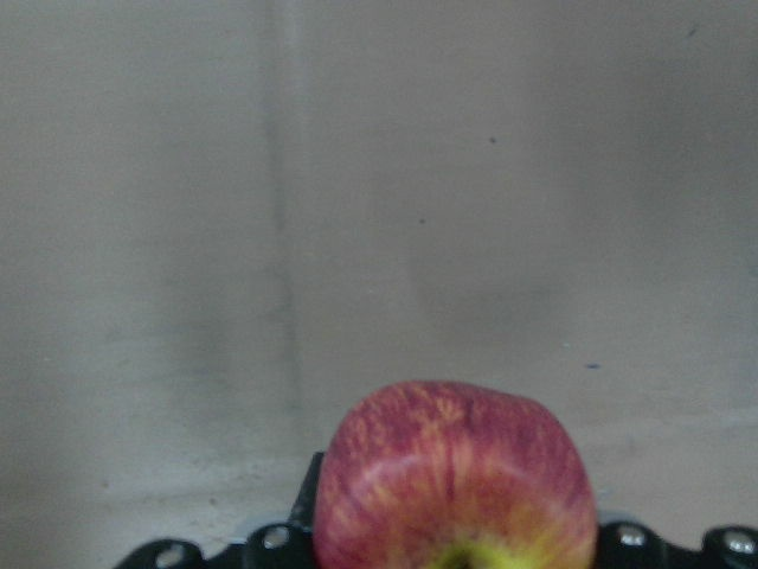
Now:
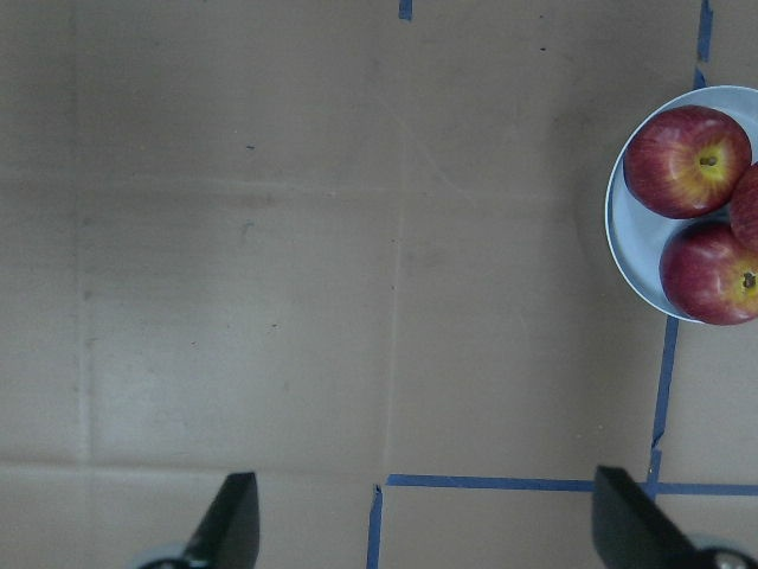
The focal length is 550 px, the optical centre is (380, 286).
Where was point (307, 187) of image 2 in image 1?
[696, 419]
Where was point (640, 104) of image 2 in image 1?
out of view
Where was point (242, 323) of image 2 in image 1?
out of view
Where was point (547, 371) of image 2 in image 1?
out of view
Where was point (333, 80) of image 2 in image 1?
[715, 236]
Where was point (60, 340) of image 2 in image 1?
out of view
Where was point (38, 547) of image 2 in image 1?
out of view
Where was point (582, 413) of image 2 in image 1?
out of view
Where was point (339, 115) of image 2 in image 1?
[732, 291]
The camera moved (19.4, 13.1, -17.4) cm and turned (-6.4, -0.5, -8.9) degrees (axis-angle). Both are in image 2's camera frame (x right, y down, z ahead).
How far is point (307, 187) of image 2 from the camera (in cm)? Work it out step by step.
Match in image 1: (696, 419)
Lens distortion: small
With the camera's turn undone = (696, 419) rotated by (6.4, 0.5, 8.9) degrees = (675, 402)
Shift in x = 675 - 307 = 368 px
Pixels from centre = 675 - 380 = 295 px
Depth = (focal length * move right - pixels from centre * move ahead) / shift = (550 * 19.4 - 295 * (-17.4)) / 368 = (10670 - (-5133)) / 368 = 15803 / 368 = 42.9 cm
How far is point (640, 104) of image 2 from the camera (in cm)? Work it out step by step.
Match in image 1: out of view, so can't triangulate
Depth: about 42.9 cm
